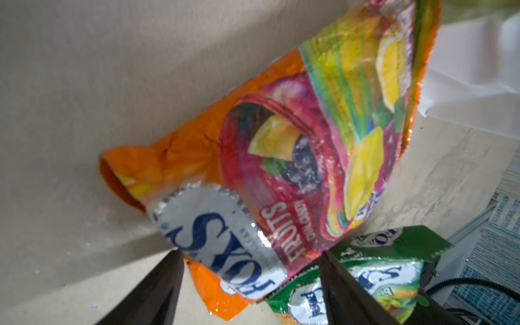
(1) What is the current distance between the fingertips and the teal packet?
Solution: Roughly 10.1 cm.
